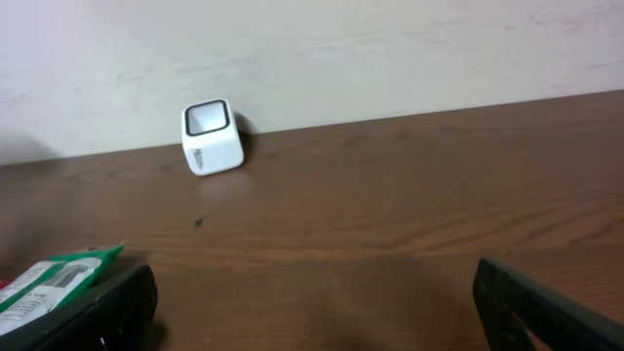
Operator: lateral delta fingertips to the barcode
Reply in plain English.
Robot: About 238 millimetres left, I think.
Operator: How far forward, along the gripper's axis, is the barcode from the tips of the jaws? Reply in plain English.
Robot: The barcode: 163 millimetres.
